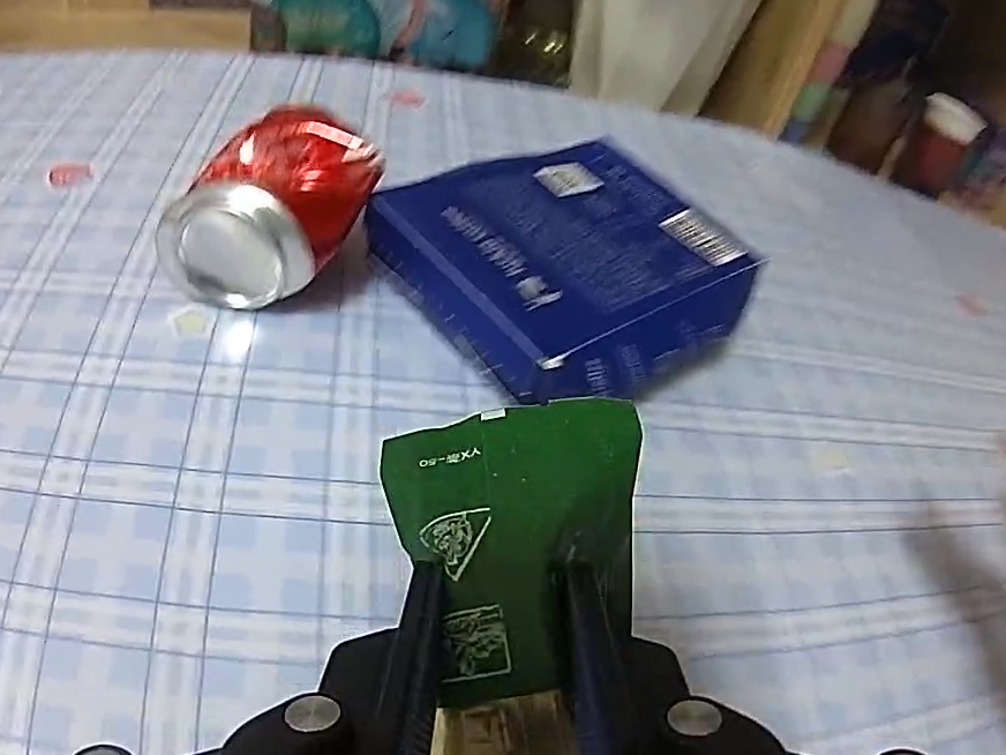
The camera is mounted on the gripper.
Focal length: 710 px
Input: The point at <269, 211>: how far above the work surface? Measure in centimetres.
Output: Its height is 5.5 centimeters.
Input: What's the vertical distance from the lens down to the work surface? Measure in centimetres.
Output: The camera is at 20.3 centimeters.
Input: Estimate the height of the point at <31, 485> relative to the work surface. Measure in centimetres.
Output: Its height is 0.0 centimeters.
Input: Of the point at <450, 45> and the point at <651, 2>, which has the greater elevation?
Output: The point at <651, 2> is higher.
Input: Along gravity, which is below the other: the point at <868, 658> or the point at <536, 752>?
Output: The point at <868, 658> is lower.
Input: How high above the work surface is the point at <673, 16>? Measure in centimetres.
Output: It's 7.8 centimeters up.
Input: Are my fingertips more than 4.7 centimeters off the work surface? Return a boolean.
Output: true
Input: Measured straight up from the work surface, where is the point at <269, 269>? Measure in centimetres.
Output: Its height is 3.1 centimeters.
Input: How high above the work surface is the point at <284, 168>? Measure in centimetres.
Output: It's 4.2 centimeters up.
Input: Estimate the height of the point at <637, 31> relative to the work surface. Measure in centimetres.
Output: It's 5.5 centimeters up.
